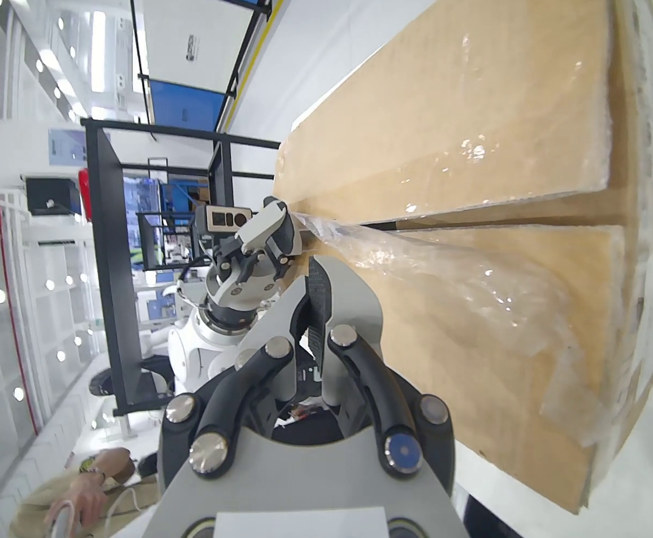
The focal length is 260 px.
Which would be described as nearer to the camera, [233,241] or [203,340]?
[233,241]

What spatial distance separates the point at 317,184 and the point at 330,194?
0.096 feet

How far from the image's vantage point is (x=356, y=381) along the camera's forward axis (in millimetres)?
71

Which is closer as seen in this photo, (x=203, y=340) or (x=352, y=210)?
(x=352, y=210)

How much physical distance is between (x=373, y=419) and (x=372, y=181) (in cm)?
15.2

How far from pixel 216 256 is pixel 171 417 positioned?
0.196 meters

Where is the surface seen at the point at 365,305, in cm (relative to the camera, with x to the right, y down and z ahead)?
(1.3, 1.3, 8.8)

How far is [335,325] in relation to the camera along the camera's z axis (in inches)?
3.24

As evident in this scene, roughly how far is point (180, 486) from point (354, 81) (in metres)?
0.247

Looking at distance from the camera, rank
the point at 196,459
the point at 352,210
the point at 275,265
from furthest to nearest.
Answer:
the point at 275,265 → the point at 352,210 → the point at 196,459

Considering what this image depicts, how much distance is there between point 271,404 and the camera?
7.4 cm

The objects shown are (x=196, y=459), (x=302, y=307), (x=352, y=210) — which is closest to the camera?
(x=196, y=459)

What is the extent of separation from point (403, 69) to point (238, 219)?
0.757 feet

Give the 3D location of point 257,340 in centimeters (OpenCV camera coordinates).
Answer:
(-2.3, 2.4, 8.5)

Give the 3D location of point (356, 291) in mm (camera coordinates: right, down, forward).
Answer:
(10, 9, 91)

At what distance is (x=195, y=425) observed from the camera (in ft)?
0.218

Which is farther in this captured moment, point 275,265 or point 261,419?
point 275,265

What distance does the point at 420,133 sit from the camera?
0.480 ft

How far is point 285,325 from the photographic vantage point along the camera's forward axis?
89 millimetres

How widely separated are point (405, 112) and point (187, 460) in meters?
0.187

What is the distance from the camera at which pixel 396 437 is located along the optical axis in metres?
0.062

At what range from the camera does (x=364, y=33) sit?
1099 millimetres

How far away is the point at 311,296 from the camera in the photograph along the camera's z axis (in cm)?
10.2
